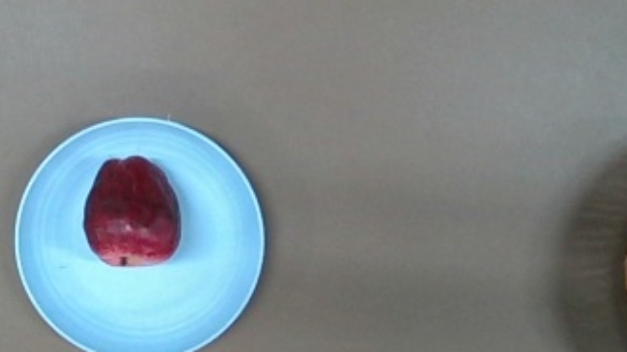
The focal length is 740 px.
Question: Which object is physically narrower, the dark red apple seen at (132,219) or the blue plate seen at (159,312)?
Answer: The dark red apple.

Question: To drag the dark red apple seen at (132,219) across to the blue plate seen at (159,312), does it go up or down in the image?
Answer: Down.

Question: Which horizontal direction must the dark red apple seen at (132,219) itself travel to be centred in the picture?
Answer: Right.

